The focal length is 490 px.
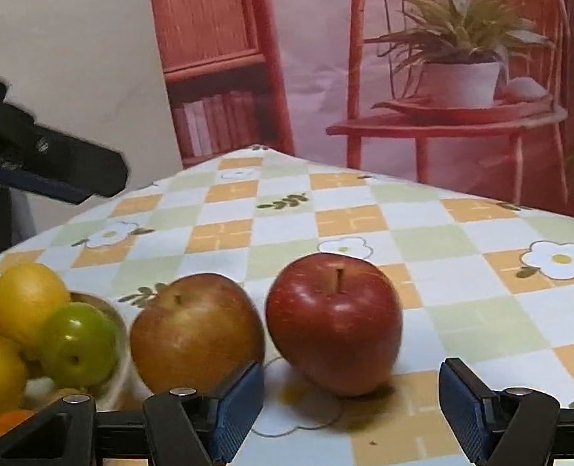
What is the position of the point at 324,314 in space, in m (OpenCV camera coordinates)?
(0.015, 0.034, 0.199)

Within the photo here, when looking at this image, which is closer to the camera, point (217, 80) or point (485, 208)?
point (485, 208)

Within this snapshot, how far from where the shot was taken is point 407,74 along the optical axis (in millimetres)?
806

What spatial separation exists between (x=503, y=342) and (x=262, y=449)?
5.33 inches

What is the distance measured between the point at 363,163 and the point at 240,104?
24.9 cm

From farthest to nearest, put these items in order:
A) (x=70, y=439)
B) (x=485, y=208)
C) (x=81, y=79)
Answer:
(x=81, y=79) > (x=485, y=208) > (x=70, y=439)

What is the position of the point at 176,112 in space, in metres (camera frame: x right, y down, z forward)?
(-0.201, -0.216, 0.848)

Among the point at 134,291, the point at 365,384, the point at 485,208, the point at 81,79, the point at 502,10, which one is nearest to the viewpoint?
the point at 365,384

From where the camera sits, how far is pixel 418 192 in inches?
17.34

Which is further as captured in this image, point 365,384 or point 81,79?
point 81,79

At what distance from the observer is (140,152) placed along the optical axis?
1.199 metres

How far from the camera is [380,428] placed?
0.652ft

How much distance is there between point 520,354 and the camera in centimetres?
22.2

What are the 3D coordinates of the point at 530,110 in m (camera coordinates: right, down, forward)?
(0.448, -0.236, 0.811)

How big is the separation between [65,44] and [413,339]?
3.903ft

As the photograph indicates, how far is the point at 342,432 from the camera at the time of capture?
201mm

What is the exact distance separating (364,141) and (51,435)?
83.7 cm

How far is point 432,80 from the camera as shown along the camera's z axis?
80.6 cm

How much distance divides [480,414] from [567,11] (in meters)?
0.903

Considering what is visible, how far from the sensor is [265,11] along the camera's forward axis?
768 millimetres

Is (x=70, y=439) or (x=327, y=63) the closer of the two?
(x=70, y=439)

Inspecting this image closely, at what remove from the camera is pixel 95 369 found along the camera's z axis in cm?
23.4

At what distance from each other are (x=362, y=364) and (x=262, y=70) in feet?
2.313
